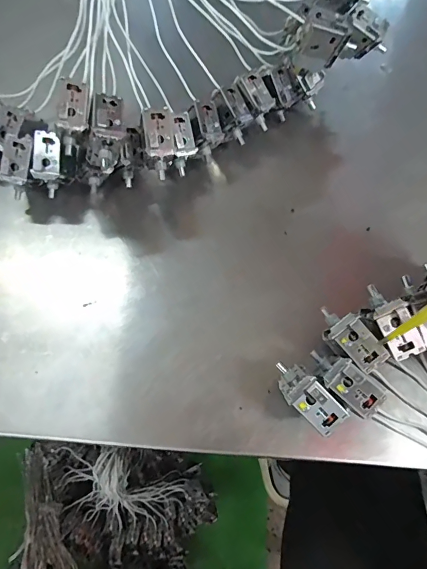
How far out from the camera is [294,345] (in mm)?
309

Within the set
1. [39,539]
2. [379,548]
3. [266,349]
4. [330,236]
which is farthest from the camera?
[39,539]

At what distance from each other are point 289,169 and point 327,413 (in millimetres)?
252

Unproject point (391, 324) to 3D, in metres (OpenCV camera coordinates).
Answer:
(0.120, 0.027, 0.264)

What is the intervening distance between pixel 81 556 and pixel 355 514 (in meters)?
0.58

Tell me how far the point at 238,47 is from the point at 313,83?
0.274 ft

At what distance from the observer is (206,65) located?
0.40 meters

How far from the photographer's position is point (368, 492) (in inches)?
17.49

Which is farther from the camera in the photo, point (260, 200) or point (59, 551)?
point (59, 551)

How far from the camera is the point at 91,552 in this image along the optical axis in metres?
0.75

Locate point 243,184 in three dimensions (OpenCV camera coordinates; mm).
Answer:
(29, -98, 386)

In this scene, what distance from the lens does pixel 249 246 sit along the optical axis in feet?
1.14

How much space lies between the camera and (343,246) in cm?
35.4

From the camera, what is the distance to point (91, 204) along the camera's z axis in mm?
381

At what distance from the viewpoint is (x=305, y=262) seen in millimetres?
343

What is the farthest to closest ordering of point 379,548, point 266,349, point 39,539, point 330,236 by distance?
1. point 39,539
2. point 379,548
3. point 330,236
4. point 266,349

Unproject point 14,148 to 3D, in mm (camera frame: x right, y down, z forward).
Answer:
(-165, -113, 325)

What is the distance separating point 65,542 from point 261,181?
2.428 feet

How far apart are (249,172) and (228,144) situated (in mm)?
38

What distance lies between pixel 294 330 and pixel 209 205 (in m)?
0.14

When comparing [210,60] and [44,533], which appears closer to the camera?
[210,60]

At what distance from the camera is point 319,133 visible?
42.8 cm
